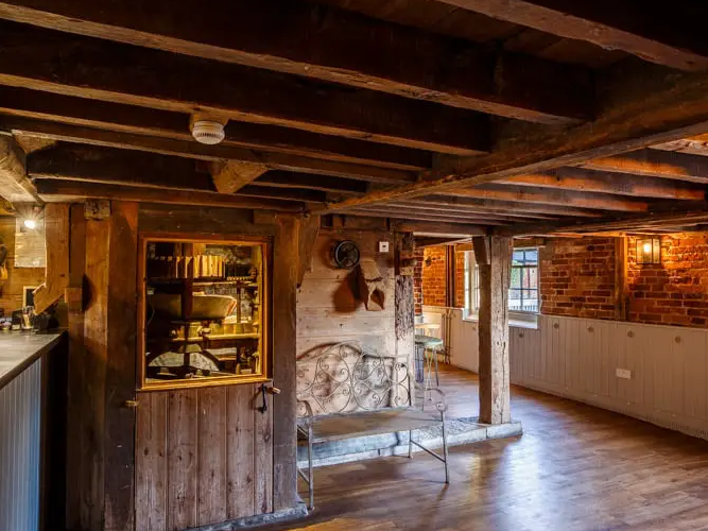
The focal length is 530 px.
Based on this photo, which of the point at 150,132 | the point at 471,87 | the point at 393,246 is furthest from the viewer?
the point at 393,246

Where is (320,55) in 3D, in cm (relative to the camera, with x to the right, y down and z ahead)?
(-8, -46, 114)

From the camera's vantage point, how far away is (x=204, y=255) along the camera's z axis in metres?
3.54

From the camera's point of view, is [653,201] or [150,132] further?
[653,201]

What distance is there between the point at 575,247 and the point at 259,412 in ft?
15.6

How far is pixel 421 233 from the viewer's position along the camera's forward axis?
16.8ft

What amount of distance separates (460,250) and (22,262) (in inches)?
246

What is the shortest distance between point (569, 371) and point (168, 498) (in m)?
4.97

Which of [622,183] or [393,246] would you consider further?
[393,246]

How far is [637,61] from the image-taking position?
4.50 ft

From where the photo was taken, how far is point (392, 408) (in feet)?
15.8

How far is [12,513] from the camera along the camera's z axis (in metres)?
2.01

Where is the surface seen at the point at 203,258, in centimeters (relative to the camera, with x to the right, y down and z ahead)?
(-102, -5, 351)

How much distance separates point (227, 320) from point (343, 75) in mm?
2715

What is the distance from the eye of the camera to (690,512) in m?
3.56

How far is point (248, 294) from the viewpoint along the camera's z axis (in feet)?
12.2

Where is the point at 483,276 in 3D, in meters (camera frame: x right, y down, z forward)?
(1.20, 0.10, 5.07)

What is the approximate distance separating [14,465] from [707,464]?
15.9ft

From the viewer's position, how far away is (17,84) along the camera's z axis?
1.19m

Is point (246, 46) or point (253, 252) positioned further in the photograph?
point (253, 252)

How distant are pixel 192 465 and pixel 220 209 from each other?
1527mm

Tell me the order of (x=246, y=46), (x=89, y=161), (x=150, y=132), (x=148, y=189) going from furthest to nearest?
(x=148, y=189), (x=89, y=161), (x=150, y=132), (x=246, y=46)

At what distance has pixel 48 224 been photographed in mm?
2954
